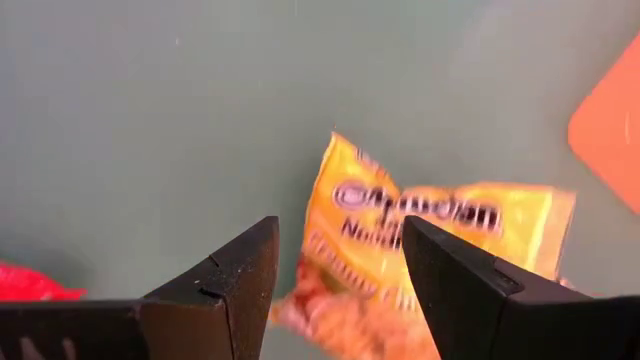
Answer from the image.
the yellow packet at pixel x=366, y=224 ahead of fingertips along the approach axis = 6 centimeters
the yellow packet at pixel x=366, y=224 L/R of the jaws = right
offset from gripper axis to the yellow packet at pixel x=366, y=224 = 1 centimeter right, 3 centimeters down
